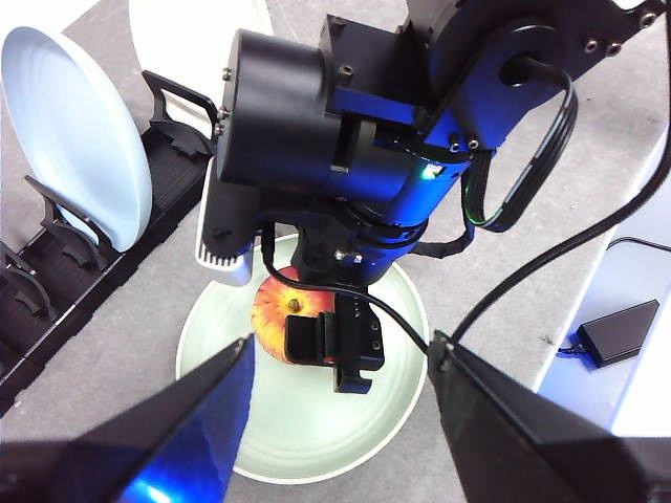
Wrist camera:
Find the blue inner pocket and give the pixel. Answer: blue inner pocket not visible
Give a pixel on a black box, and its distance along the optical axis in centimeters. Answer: column 620, row 329, 111.5 centimeters
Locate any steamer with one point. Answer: no steamer in view
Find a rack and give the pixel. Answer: column 64, row 284
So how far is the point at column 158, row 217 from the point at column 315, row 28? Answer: roughly 31.8 centimeters
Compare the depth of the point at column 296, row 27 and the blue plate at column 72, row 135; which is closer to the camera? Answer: the blue plate at column 72, row 135
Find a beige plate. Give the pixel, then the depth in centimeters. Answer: column 199, row 31, 47.8 centimeters
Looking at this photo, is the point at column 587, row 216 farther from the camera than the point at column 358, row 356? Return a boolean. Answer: true
